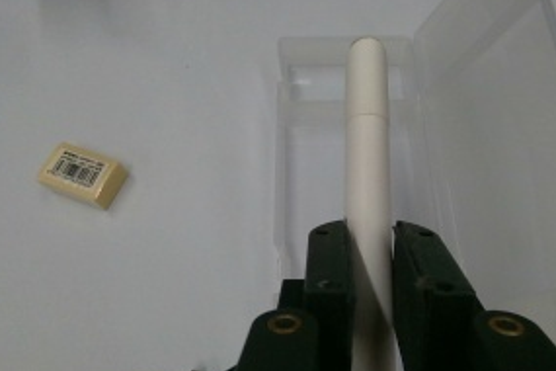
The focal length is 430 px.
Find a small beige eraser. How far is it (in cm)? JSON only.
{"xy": [79, 172], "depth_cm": 20.0}
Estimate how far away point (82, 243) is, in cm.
20.1
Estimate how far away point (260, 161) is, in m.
0.219
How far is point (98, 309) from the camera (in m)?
0.189
